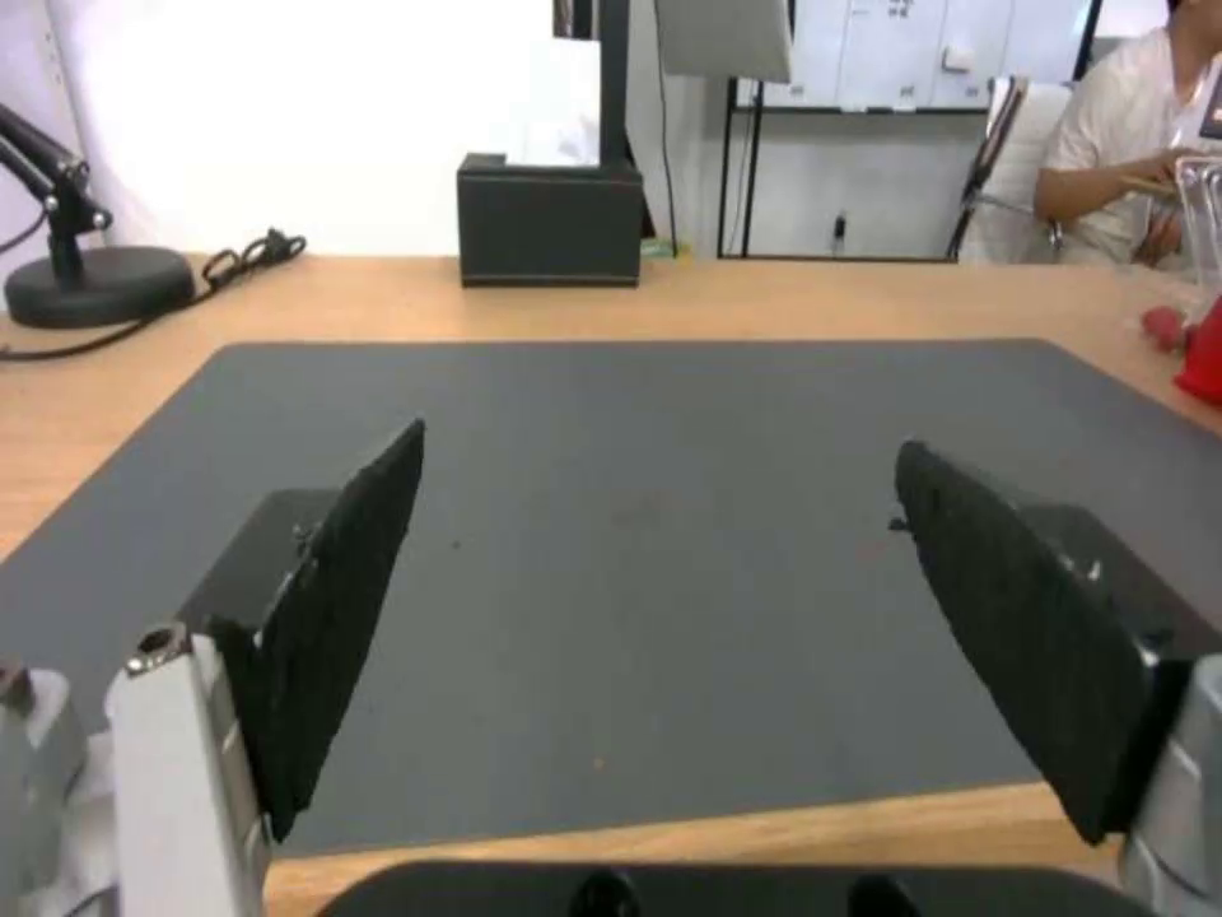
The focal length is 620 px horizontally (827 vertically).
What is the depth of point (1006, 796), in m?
0.249
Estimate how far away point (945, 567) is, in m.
0.116
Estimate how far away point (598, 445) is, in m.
0.442
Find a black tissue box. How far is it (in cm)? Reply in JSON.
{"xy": [536, 224], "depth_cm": 68.7}
